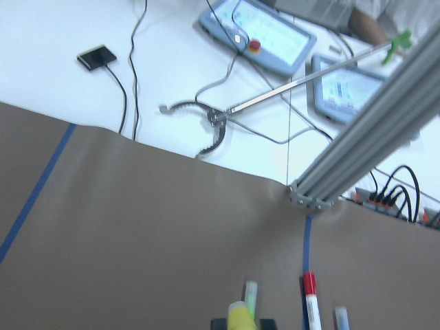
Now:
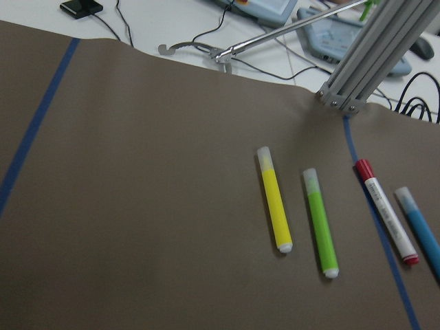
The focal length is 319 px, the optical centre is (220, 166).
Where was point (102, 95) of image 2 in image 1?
[82, 190]
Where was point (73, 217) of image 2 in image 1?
[33, 318]
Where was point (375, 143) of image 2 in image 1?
[333, 247]
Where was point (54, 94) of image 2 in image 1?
[41, 189]
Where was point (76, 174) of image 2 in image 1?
[44, 275]
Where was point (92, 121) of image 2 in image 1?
[68, 218]
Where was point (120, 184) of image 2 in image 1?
[78, 287]
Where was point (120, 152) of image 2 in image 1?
[85, 253]
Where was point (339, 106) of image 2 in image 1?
[306, 205]
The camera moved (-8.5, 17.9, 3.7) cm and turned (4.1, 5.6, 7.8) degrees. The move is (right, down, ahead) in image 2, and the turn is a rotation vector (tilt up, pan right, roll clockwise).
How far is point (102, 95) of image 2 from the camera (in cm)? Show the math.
Match in image 1: (82, 190)
Lens distortion: small
Corrected for the turn = (82, 190) rotated by (-4.1, -5.6, -7.8) degrees = (48, 237)
Disparity in y = 237 − 95 = 142 px
Pixels from centre = 237 − 166 = 71 px
Depth = (focal length × move down − pixels from centre × move ahead) / disparity = (319 × 17.9 − 71 × 3.7) / 142 = (5710.1 − 262.7) / 142 = 5447.4 / 142 = 38.4 cm
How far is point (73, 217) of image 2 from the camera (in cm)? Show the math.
Match in image 1: (33, 318)
Lens distortion: small
Corrected for the turn = (33, 318) rotated by (-4.1, -5.6, -7.8) degrees = (6, 387)
Disparity in y = 387 − 217 = 170 px
Pixels from centre = 387 − 166 = 221 px
Depth = (focal length × move down − pixels from centre × move ahead) / disparity = (319 × 17.9 − 221 × 3.7) / 170 = (5710.1 − 817.7) / 170 = 4892.4 / 170 = 28.8 cm
